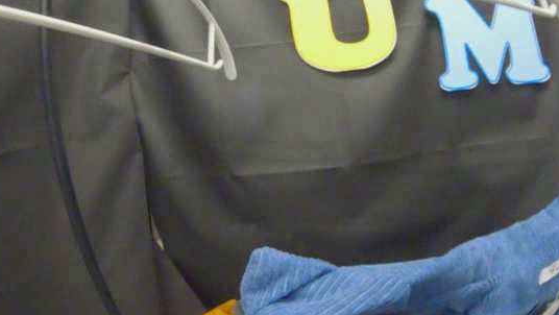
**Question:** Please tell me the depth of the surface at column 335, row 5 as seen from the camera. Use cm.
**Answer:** 74.8 cm

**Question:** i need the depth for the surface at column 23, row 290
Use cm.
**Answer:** 56.8 cm

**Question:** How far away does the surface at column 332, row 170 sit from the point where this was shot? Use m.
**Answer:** 0.785 m

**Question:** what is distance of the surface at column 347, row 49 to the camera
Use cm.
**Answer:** 74.2 cm

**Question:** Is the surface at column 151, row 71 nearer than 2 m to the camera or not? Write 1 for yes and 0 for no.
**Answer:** 1

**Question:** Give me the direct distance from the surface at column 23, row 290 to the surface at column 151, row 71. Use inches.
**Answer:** 29.8 in

